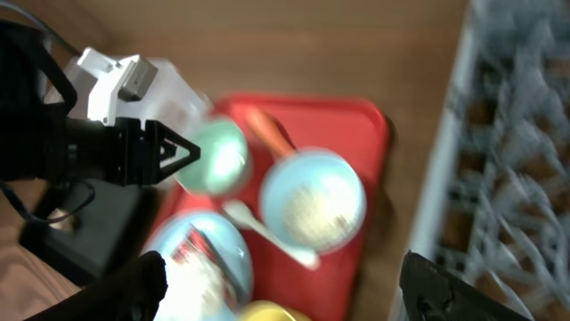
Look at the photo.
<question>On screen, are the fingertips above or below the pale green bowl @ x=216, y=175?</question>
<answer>Below</answer>
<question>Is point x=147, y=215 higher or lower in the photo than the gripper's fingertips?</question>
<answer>Higher</answer>
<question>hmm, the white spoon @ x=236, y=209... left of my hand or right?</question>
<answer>Left</answer>
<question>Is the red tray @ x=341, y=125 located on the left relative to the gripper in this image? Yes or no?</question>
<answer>No</answer>
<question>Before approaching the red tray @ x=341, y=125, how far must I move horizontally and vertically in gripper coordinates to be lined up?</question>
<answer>Right: 0.082 m and down: 0.054 m</answer>
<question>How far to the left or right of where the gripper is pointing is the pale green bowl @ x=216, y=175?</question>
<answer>Left: 0.101 m</answer>
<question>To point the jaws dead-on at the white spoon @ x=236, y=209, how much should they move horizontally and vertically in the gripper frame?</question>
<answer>Left: 0.066 m and down: 0.161 m</answer>
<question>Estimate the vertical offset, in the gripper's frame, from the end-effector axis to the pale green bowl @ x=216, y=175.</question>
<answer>Down: 0.132 m</answer>
